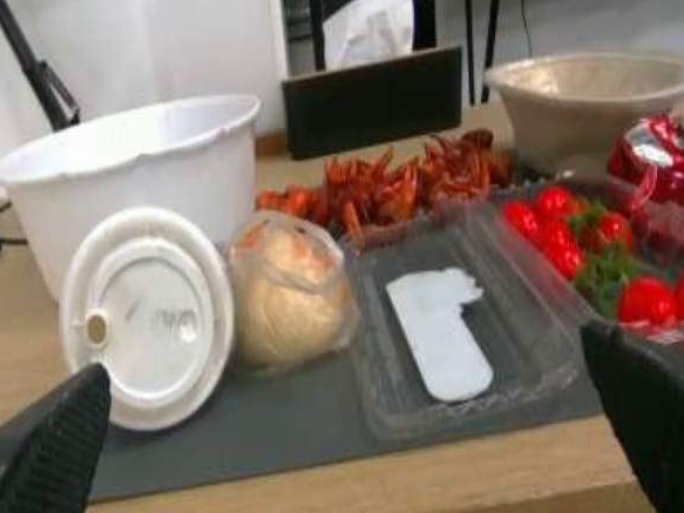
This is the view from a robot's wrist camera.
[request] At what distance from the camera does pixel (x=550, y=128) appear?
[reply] ~50.1 cm.
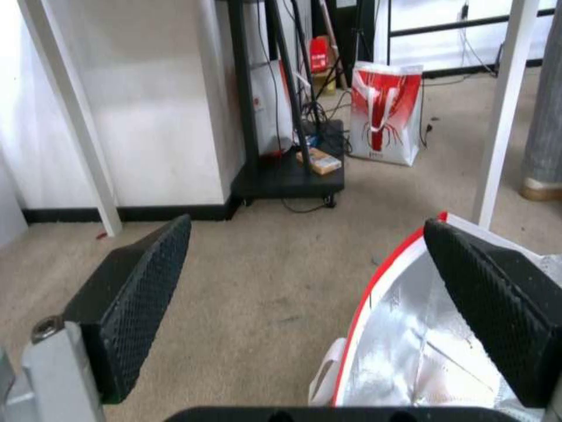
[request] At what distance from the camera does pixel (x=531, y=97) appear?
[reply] ~178.0 cm.
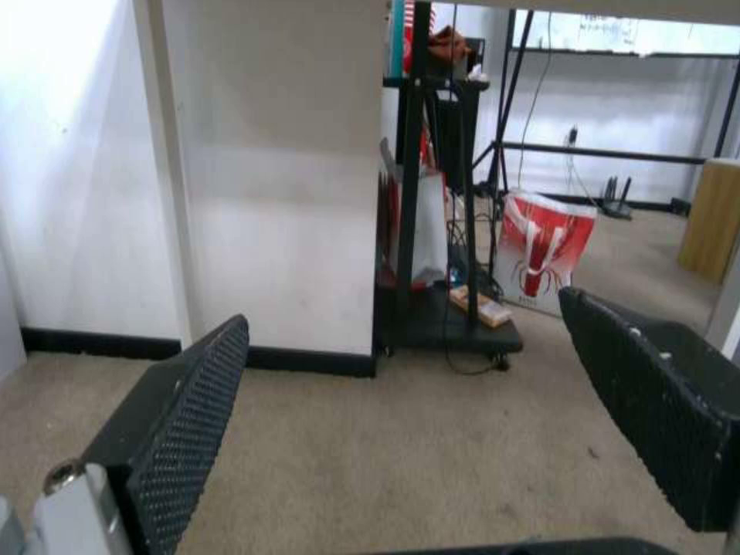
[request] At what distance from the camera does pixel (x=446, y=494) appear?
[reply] ~72.3 cm.
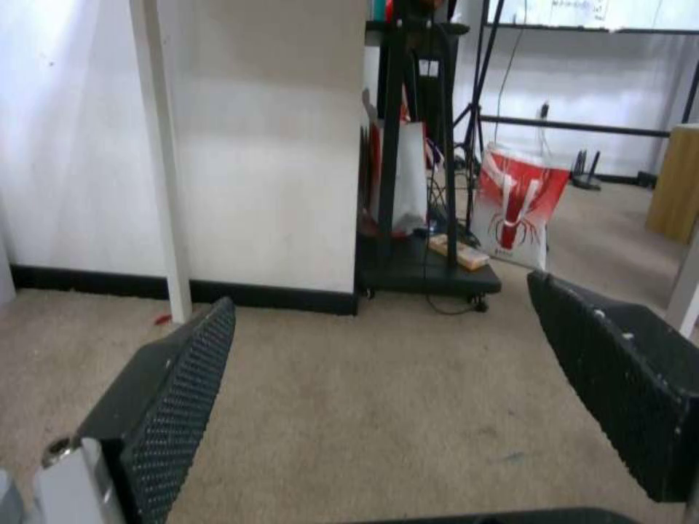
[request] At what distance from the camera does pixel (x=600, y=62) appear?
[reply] ~267.1 cm.
